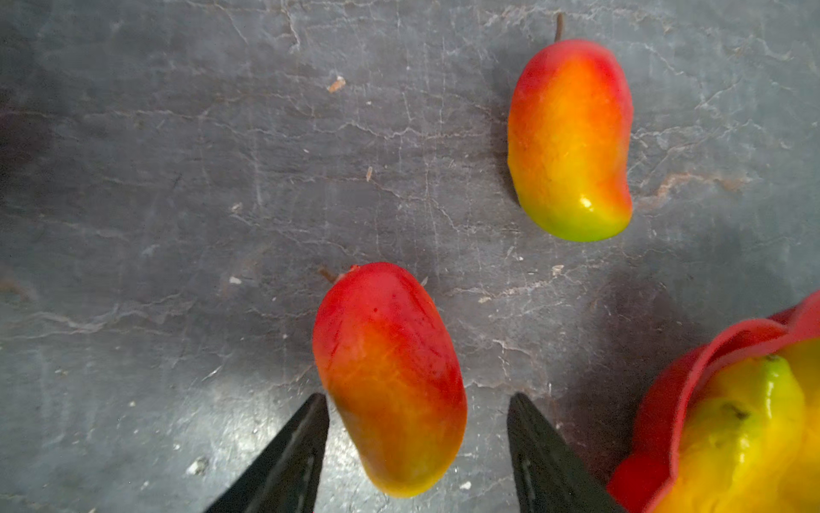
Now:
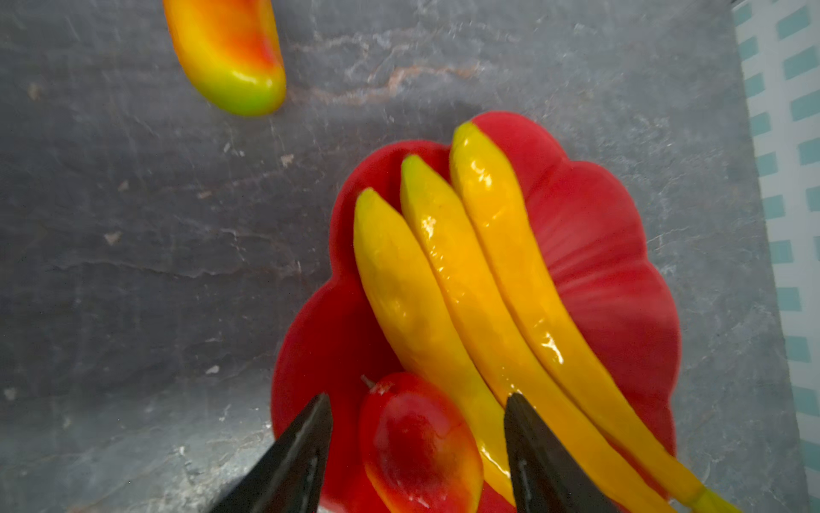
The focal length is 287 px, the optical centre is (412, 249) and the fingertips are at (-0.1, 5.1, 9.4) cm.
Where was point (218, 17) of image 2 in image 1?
[602, 152]
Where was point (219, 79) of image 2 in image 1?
[575, 214]
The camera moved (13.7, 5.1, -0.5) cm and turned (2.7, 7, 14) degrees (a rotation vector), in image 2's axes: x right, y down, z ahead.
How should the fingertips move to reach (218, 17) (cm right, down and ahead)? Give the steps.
Match in image 1: (602, 152)
Lens distortion: small
Without the rotation = (602, 152) rotated by (-2.7, -7, -14) degrees = (528, 137)
Parallax in x = 528 - 218 = 310 px
Pixels from centre = 528 - 412 = 116 px
Depth = (focal length · move right - pixels from centre · move ahead) / parallax = (287 · 13.7 - 116 · (-0.5)) / 310 = (3931.9 - (-58)) / 310 = 3989.9 / 310 = 12.9 cm
Right of the camera ≈ -8.8 cm
Down from the camera ≈ -9.7 cm
Offset = (right, down, depth) - fingertips = (-8.8, -9.7, 12.9) - (-0.1, 5.1, 9.4) = (-8.7, -14.8, 3.5) cm
Between the fingers? no
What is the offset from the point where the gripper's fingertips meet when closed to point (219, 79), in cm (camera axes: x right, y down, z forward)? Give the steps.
Match in image 1: (575, 214)
Lens distortion: small
Without the rotation = (575, 214) rotated by (-2.7, -7, -14) degrees = (520, 197)
Parallax in x = 520 - 219 = 301 px
Pixels from centre = 520 - 412 = 108 px
Depth = (focal length · move right - pixels from centre · move ahead) / parallax = (287 · 13.7 - 108 · (-0.5)) / 301 = (3931.9 - (-54)) / 301 = 3985.9 / 301 = 13.2 cm
Right of the camera ≈ -9.0 cm
Down from the camera ≈ -7.3 cm
Offset = (right, down, depth) - fingertips = (-9.0, -7.3, 13.2) - (-0.1, 5.1, 9.4) = (-8.9, -12.4, 3.8) cm
Between the fingers? no
